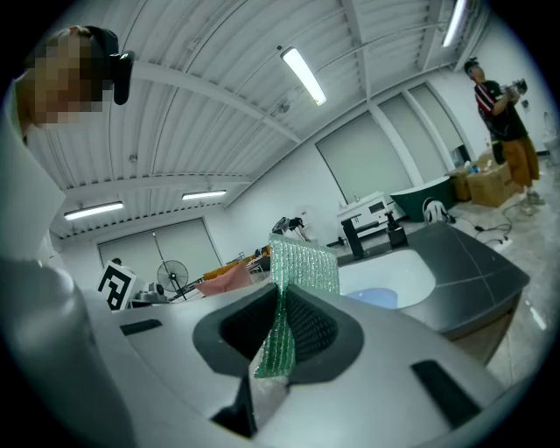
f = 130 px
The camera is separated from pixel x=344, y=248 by 2.67m.
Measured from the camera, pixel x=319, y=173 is 3.04m away.
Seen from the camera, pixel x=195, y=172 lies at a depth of 2.50m.
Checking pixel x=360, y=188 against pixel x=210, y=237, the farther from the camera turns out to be pixel x=210, y=237.
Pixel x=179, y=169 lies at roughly 2.12m from the camera.
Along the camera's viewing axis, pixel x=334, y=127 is 2.61m out.
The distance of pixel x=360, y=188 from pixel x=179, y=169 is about 3.81m.
